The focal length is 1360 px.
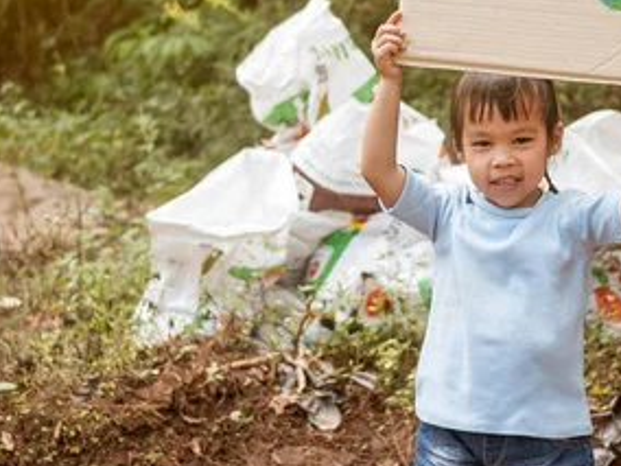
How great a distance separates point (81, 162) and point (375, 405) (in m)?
3.51

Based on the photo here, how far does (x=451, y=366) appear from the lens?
2.18 metres

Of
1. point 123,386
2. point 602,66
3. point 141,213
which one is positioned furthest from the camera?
point 141,213

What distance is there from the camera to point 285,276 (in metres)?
3.99

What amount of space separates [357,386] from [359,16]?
3.87 m

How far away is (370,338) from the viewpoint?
3638mm

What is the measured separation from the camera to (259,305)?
3.86 meters

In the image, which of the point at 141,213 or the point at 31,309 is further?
the point at 141,213

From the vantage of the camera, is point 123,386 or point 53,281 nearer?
point 123,386

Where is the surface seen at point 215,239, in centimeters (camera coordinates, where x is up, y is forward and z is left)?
(-2, 376, 26)

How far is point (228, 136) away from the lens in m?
6.76

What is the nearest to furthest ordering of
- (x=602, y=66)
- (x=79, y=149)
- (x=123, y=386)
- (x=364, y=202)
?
(x=602, y=66) → (x=123, y=386) → (x=364, y=202) → (x=79, y=149)

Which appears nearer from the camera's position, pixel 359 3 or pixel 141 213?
pixel 141 213

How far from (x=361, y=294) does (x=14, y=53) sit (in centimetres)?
560

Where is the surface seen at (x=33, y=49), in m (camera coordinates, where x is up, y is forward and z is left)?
(1.19, 8.77, 1.79)

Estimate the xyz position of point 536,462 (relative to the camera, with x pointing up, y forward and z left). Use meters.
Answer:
(-0.36, 2.14, -0.35)

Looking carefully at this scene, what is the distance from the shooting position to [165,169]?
20.4 ft

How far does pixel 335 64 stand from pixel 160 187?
5.38 ft

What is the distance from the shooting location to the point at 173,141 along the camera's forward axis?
280 inches

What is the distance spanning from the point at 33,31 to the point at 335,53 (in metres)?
4.78

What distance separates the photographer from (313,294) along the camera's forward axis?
3.86 meters

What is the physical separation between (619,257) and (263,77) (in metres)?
1.28

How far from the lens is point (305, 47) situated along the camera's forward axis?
4.40 meters
